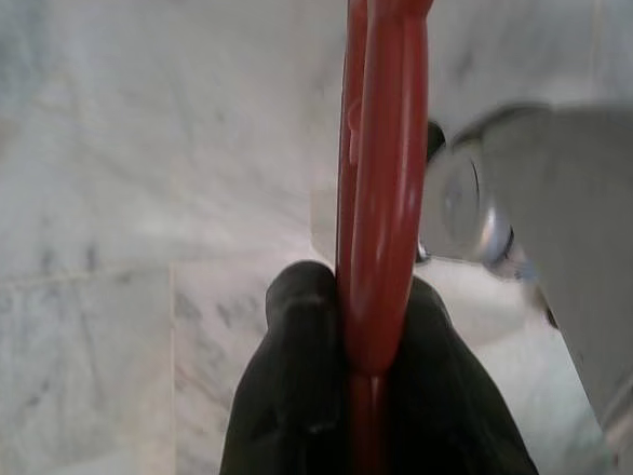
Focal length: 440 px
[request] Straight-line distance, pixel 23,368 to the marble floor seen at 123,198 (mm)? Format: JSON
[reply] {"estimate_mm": 317}
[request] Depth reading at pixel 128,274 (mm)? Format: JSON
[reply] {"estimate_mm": 624}
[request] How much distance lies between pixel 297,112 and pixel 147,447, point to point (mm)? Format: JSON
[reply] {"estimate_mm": 566}
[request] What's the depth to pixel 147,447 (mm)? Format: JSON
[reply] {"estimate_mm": 686}
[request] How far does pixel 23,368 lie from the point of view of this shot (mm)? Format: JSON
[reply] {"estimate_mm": 658}
